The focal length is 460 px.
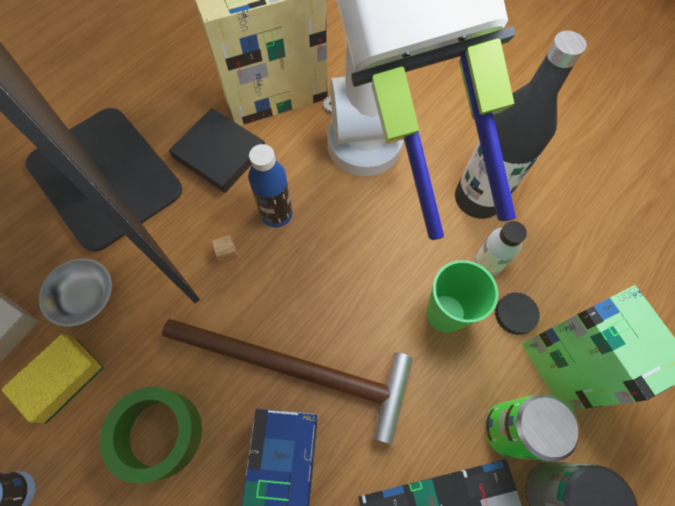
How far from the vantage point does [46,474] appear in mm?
569

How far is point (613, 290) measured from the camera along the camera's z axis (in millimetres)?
664

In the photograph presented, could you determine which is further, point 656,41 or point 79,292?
point 656,41

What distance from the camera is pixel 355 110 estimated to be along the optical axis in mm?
625

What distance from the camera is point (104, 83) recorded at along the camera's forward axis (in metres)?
0.800

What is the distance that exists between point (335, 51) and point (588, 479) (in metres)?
0.740

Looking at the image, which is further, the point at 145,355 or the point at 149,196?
the point at 149,196

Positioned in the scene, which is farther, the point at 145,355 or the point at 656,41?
the point at 656,41

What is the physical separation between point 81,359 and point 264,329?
232 mm

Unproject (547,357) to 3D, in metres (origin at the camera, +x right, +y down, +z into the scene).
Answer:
(0.264, 0.131, 0.582)

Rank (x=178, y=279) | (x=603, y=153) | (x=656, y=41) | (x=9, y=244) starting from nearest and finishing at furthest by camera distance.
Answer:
(x=178, y=279)
(x=9, y=244)
(x=603, y=153)
(x=656, y=41)

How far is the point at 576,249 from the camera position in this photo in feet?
2.256

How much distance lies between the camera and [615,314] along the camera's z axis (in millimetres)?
469

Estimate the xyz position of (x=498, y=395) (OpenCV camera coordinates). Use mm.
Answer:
(211, 188, 608)

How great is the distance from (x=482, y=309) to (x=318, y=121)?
408 millimetres

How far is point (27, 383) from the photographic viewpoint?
0.574 m

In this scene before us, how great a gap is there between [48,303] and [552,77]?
2.243 feet

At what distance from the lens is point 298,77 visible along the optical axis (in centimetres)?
71.8

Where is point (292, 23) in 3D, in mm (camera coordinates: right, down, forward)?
(-61, -311, 625)

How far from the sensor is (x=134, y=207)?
0.698m

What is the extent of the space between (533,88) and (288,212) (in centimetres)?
35.7

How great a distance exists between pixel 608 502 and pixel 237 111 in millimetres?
697

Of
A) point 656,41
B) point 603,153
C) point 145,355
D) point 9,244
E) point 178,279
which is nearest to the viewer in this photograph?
point 178,279
